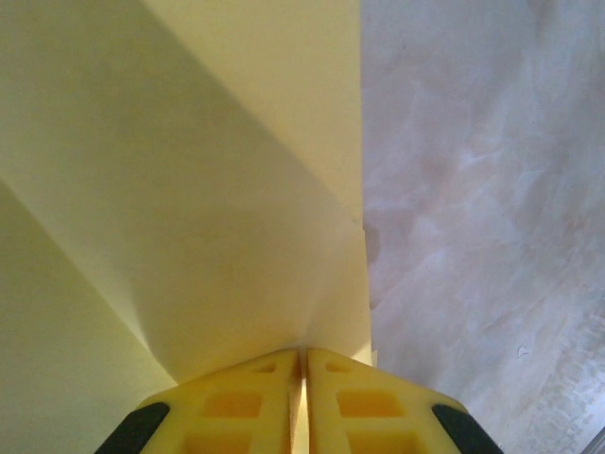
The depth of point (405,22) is 3.2 in.
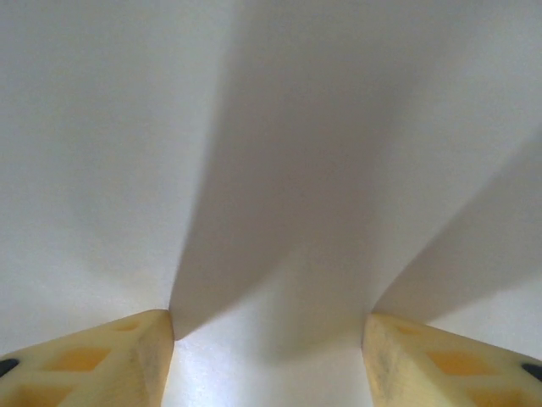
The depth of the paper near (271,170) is 3.1 in.
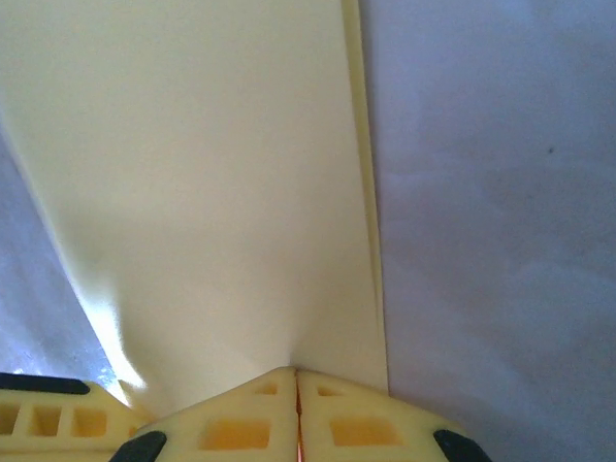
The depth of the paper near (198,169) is 3.1 in.
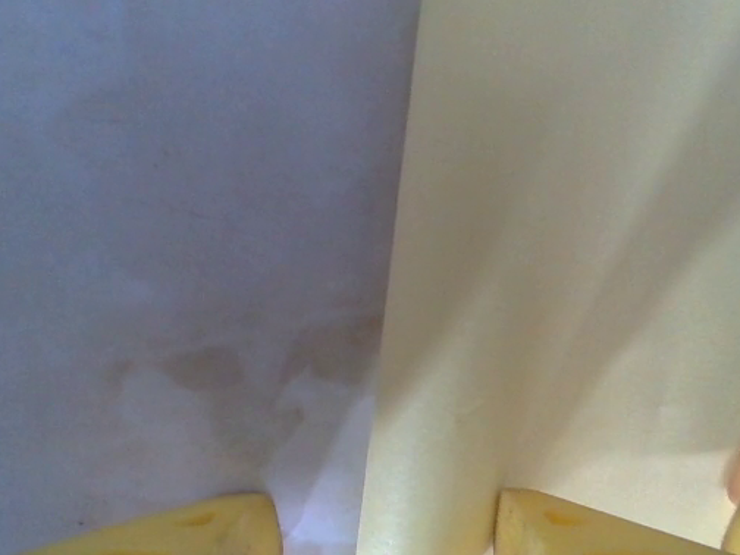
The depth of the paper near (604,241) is 3.5 in.
